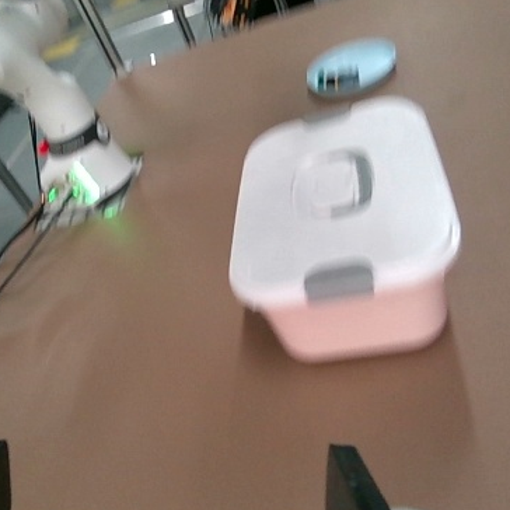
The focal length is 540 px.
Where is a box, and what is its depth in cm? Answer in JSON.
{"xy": [346, 220], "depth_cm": 53.8}
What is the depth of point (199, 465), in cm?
60.6
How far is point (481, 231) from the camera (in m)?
0.671
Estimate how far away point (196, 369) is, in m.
0.699
